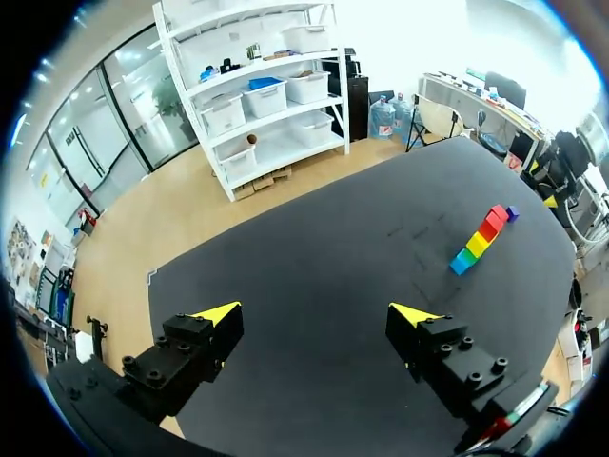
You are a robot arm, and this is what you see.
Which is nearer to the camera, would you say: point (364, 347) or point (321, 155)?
point (364, 347)
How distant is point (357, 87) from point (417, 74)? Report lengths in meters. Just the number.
1.21
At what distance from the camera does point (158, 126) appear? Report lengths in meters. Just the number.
1.90
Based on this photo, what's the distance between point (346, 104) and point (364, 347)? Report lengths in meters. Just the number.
1.67
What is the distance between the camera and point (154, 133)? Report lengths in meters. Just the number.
1.93
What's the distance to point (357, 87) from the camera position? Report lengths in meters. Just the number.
1.40
